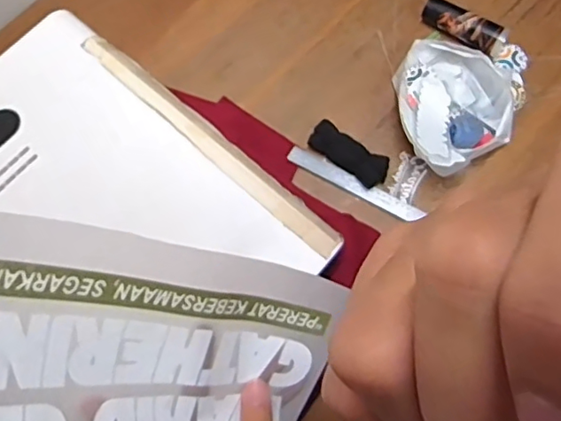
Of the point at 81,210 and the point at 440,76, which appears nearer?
the point at 81,210

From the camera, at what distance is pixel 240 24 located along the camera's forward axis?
3.159 feet

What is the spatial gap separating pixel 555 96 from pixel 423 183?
26.4 centimetres

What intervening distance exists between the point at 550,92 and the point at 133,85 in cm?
63.5

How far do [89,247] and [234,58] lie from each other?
0.68m

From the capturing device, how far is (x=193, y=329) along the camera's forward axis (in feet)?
1.15

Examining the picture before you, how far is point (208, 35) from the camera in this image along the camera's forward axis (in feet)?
3.15

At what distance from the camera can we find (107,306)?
0.33m

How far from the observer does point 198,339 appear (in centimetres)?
35.1

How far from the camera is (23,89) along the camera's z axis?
76.3 cm

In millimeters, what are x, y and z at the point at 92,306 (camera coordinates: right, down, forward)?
(-98, 50, 322)

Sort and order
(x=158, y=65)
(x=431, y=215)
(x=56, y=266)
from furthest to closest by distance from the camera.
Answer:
(x=158, y=65) > (x=431, y=215) > (x=56, y=266)

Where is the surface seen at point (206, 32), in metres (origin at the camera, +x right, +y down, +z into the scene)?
(-0.124, -0.305, 0.962)

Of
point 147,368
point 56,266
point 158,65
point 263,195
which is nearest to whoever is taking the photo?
point 56,266

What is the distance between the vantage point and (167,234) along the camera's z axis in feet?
2.35

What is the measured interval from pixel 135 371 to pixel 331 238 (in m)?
0.38

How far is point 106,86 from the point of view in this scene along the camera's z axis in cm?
75.3

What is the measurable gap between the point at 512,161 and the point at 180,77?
55.0cm

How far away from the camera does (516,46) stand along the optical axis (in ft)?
2.90

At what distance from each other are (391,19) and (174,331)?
0.74 meters

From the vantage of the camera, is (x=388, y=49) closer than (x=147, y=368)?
No

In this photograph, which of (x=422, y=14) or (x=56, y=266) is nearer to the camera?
(x=56, y=266)

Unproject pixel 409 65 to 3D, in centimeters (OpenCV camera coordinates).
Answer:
(20.8, -23.4, 87.8)
